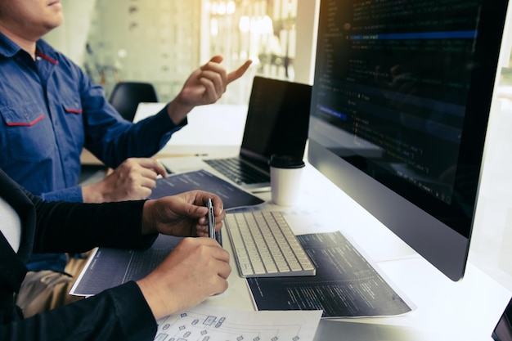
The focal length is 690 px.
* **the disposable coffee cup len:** 10 centimetres.
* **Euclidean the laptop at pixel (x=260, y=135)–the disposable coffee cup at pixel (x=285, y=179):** 37 centimetres.
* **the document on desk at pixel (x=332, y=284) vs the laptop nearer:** The document on desk.
